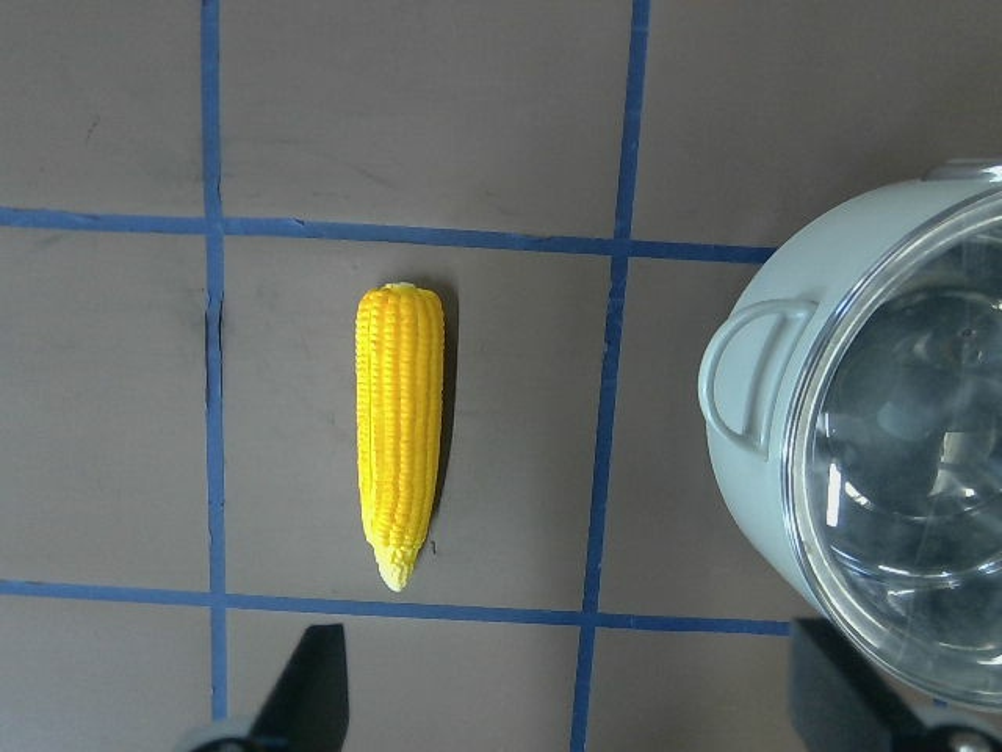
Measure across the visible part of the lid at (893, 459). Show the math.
Physical span ≈ 18.5 cm
Opposite edges: (893, 249), (893, 672)
Span in pixels = 672 - 249 = 423 px
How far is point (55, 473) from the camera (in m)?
0.452
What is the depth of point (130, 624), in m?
0.471
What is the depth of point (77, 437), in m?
0.448
